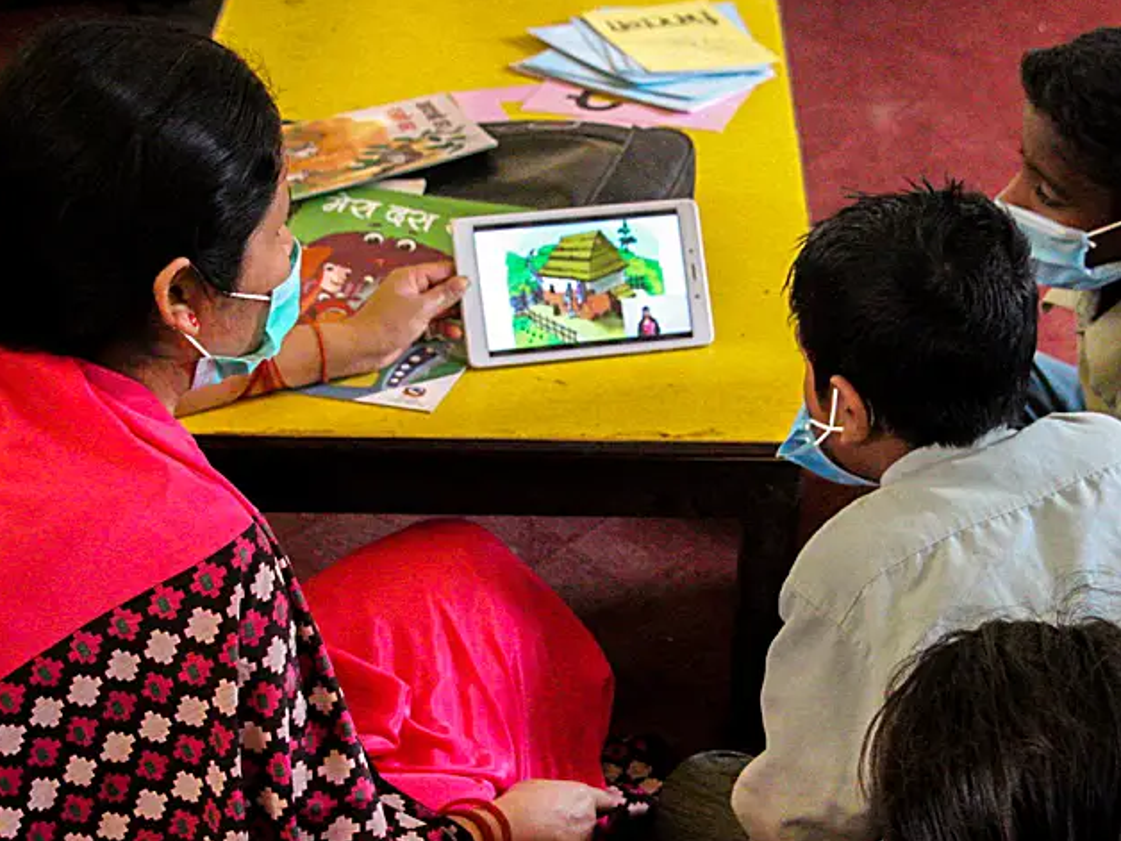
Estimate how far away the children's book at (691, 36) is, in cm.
223.4
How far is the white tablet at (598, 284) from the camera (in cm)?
182.0
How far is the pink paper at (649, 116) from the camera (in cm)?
213.5
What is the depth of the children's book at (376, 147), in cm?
203.9
